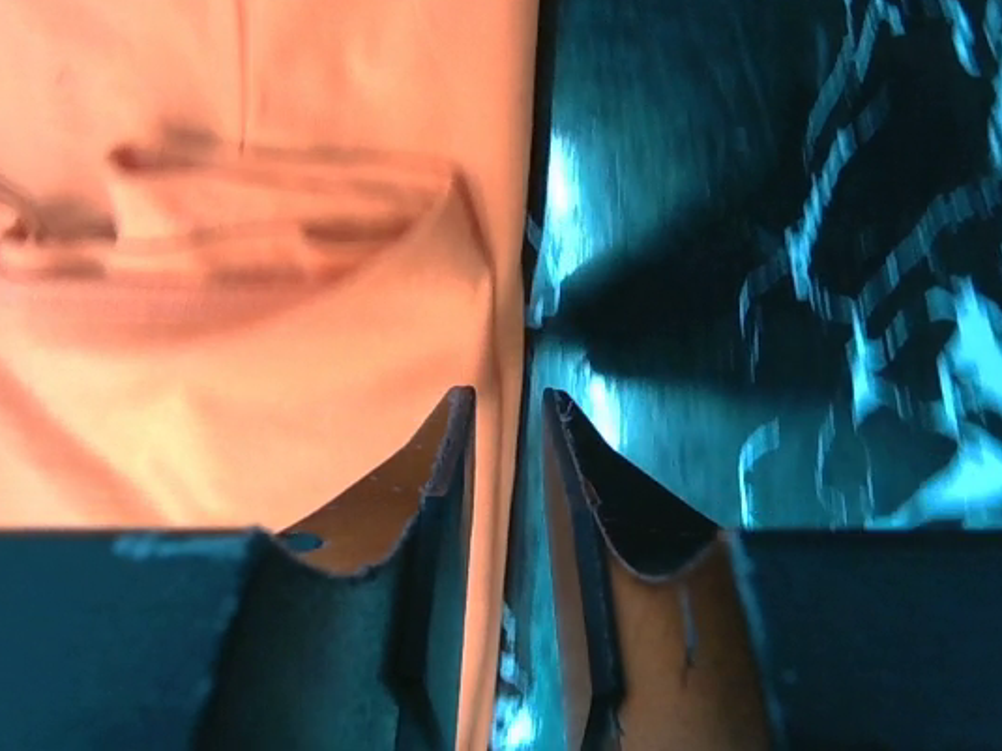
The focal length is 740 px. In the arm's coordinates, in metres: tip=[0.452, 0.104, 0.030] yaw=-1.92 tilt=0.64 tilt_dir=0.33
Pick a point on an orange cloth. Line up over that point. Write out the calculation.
Orange cloth: pixel (221, 85)
Going straight down, the gripper lands at: (539, 370)
Offset right in the image ≈ -0.072 m
Offset up in the image ≈ 0.060 m
Image right, in the arm's axes = (cos(yaw), sin(yaw)) = (cos(-1.92), sin(-1.92)) = (-0.342, -0.940)
Image up, in the arm's axes = (-sin(yaw), cos(yaw)) = (0.940, -0.342)
Move = offset right · image right + offset up · image up = -0.072 · (-0.342, -0.940) + 0.060 · (0.940, -0.342) = (0.081, 0.047) m
New position = tip + move = (0.452, 0.104) + (0.081, 0.047) = (0.533, 0.151) m
Length of the move = √(0.081² + 0.047²) = 0.094 m
Already lined up (within 0.02 m)? 0.094 ≥ 0.02, so no
